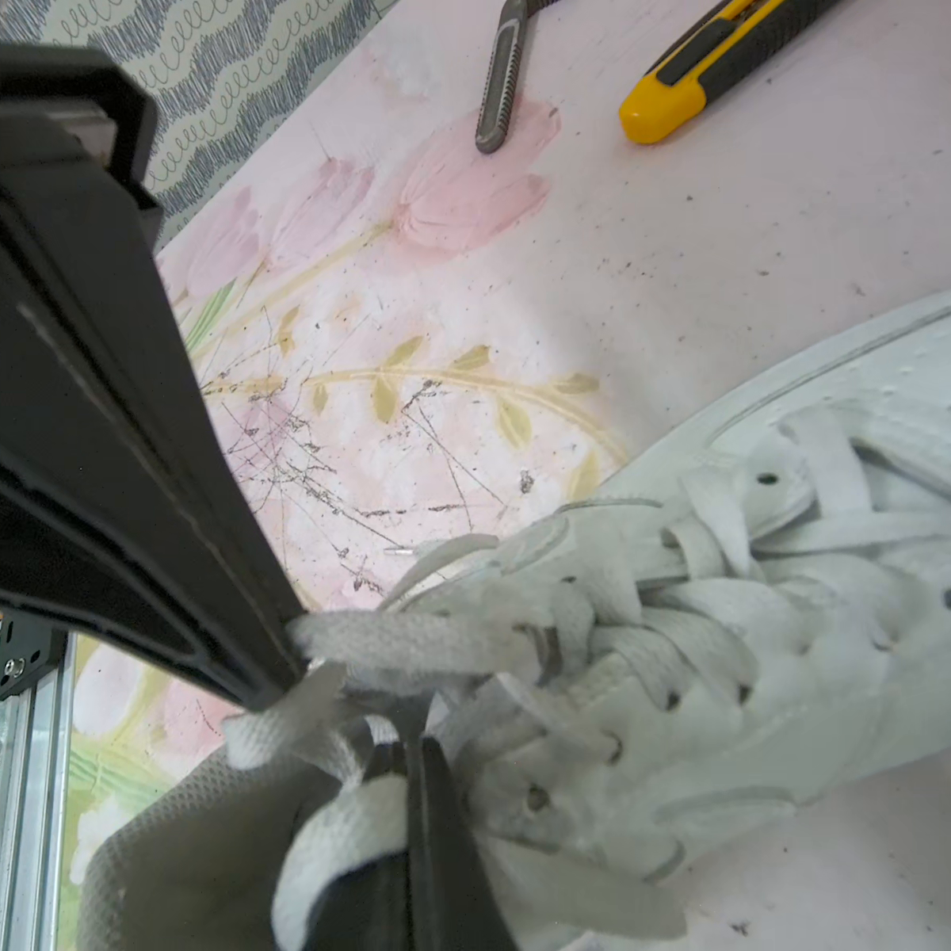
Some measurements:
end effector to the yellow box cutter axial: 21.7 centimetres
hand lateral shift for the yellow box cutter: 14.3 centimetres right
